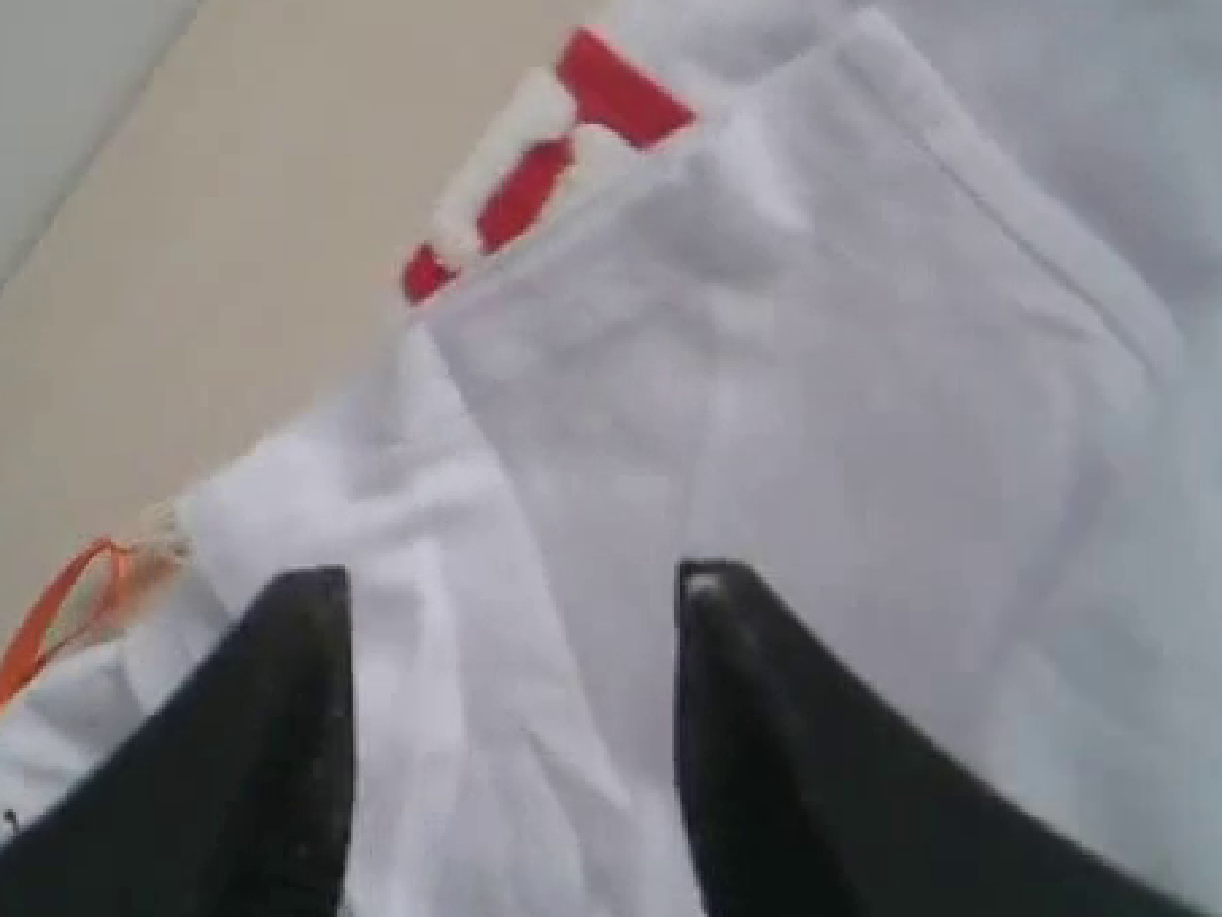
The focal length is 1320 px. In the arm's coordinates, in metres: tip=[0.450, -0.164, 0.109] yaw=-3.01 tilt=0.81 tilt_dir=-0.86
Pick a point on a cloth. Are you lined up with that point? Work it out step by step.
Cloth: at (964, 335)
Where the gripper would land if it went straight down: (896, 687)
Error right in the picture ≈ 0.017 m
Error up in the picture ≈ 0.062 m
Picture right, in the arm's axes = (cos(yaw), sin(yaw)) = (cos(-3.01), sin(-3.01)) = (-0.991, -0.131)
Picture up, in the arm's axes = (-sin(yaw), cos(yaw)) = (0.131, -0.991)
Move = error right * picture right + error up * picture up = 0.017 * (-0.991, -0.131) + 0.062 * (0.131, -0.991) = (-0.009, -0.064) m
Target = tip + move = (0.450, -0.164) + (-0.009, -0.064) = (0.441, -0.228) m
Length of the move = sqrt((-0.009)^2 + (-0.064)^2) = 0.065 m
Lined up (within 0.02 m)? 0.065 >= 0.02, so no
